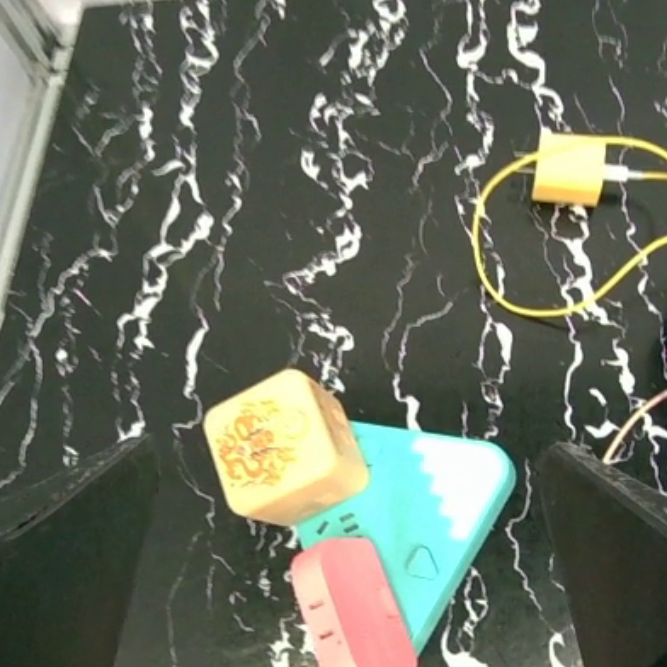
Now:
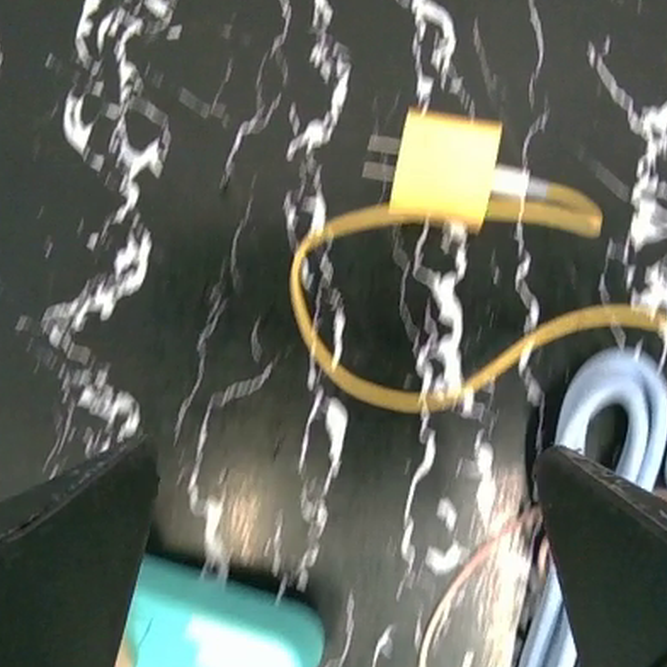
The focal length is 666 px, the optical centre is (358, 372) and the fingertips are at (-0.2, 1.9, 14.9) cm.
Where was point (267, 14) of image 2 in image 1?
[436, 99]
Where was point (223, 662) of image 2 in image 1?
[445, 466]
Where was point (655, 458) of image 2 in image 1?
out of view
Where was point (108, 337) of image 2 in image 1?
[330, 291]
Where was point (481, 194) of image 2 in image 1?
[597, 179]
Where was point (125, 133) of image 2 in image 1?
[341, 168]
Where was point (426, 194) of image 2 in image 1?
[558, 182]
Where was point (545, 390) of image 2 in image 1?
[661, 310]
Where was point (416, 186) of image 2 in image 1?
[550, 177]
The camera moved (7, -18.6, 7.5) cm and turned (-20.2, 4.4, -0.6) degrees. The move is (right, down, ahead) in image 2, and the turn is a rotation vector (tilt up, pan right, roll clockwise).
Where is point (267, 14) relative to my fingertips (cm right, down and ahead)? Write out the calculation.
Match in image 1: (436, 99)
Lens distortion: small
With the camera's turn undone = (436, 99) rotated by (20.2, -4.4, 0.6) degrees = (402, -233)
Shift in y = -233 − 14 = -247 px
Pixels from centre = -233 − 372 = -605 px
Depth = (focal length × move down − pixels from centre × move ahead) / shift = (666 × (-18.6) − (-605) × 7.5) / (-247) = (-12387.6 − (-4537.5)) / (-247) = -7850.1 / (-247) = 31.8 cm
Right of the camera ≈ -4.3 cm
Down from the camera ≈ -17.3 cm
From the fingertips = (right, down, depth) − fingertips = (-4.3, -17.3, 31.8) − (-0.2, 1.9, 14.9) = (-4.1, -19.2, 16.9) cm
Between the fingers? no
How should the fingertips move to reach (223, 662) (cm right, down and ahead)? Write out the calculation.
Match in image 1: (445, 466)
Lens distortion: small
With the camera's turn undone = (445, 466) rotated by (20.2, -4.4, 0.6) degrees = (394, 229)
Shift in y = 229 − 662 = -433 px
Pixels from centre = 229 − 372 = -143 px
Depth = (focal length × move down − pixels from centre × move ahead) / shift = (666 × (-18.6) − (-143) × 7.5) / (-433) = (-12387.6 − (-1072.5)) / (-433) = -11315.1 / (-433) = 26.1 cm
Right of the camera = (x − centre x) × depth / focal length = (223 − 358) × 26.1 / 666 = -5.3 cm
Down from the camera = (y − centre y) × depth / focal length = (662 − 372) × 26.1 / 666 = 11.4 cm
From the fingertips = (right, down, depth) − fingertips = (-5.3, 11.4, 26.1) − (-0.2, 1.9, 14.9) = (-5.1, 9.5, 11.2) cm
Between the fingers? no
